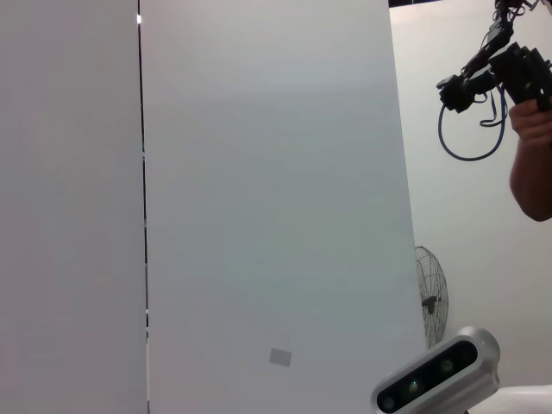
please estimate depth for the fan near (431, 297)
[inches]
Around 107.1 in.
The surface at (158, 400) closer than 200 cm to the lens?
Yes.
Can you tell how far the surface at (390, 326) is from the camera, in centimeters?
Around 74.5 cm.
